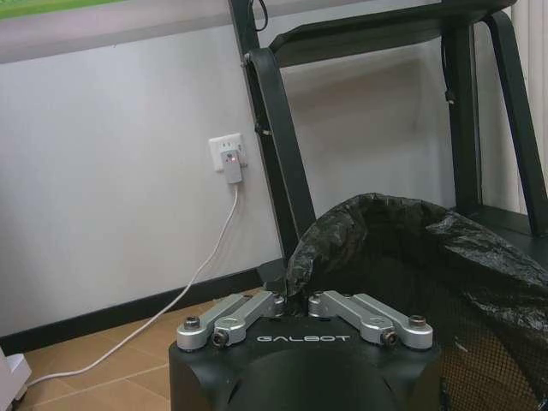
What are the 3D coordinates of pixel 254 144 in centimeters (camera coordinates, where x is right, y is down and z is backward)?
(-5.4, -17.4, -88.5)

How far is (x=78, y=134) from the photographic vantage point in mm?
799

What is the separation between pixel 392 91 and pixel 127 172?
739 millimetres

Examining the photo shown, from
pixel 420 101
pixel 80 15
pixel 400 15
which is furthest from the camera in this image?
pixel 420 101

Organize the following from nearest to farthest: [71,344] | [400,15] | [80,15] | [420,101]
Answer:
[400,15] < [80,15] < [71,344] < [420,101]

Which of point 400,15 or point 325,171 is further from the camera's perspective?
point 325,171

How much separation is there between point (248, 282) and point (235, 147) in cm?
37.6

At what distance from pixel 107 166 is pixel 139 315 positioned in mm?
407

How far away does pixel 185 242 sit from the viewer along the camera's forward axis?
2.975 ft

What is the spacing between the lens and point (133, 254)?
2.911 feet

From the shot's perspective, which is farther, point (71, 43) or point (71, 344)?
point (71, 344)

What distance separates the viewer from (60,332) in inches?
34.83

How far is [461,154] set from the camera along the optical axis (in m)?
0.895

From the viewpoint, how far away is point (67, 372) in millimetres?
754

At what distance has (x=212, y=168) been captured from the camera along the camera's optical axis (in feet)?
2.878

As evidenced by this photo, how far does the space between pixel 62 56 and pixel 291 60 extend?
52.0 centimetres

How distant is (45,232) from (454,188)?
3.755ft

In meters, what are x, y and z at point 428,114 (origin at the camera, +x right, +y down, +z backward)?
(0.441, -0.278, -0.966)

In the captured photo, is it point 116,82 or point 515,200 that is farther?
point 515,200

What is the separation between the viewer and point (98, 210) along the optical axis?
84.6 cm

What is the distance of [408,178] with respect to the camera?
998 millimetres

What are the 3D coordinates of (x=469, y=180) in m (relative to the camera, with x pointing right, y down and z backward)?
(0.528, -0.083, -0.911)

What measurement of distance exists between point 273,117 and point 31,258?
2.334 ft
